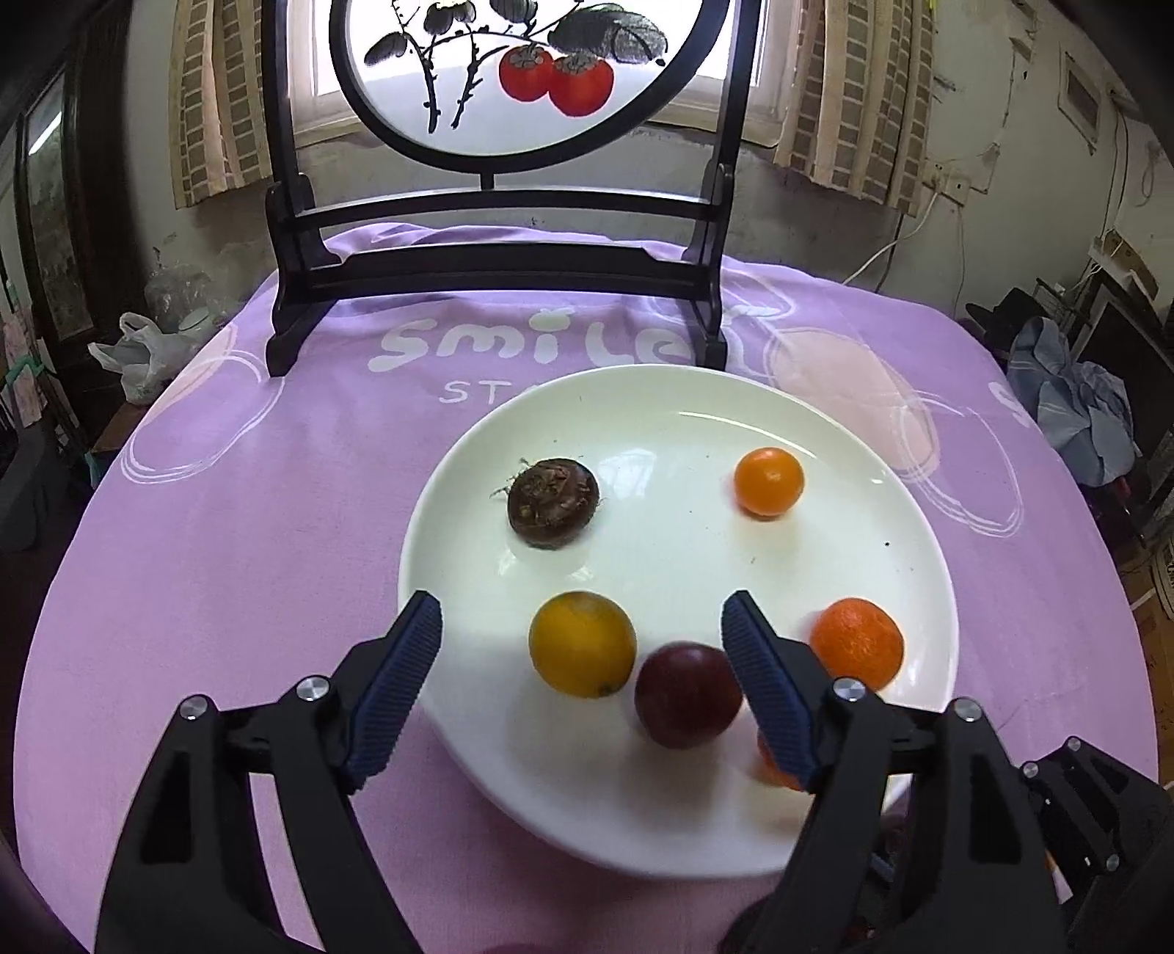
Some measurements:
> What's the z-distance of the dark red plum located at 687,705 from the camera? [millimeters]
Roughly 130 mm
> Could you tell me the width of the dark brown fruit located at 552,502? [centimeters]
Roughly 4.4 cm
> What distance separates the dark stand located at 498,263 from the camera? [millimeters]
Roughly 319 mm
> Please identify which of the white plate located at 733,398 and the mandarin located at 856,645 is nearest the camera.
The mandarin
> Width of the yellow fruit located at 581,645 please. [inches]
Roughly 1.4 in
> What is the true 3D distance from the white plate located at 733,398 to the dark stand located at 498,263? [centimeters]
Roughly 20.7 cm
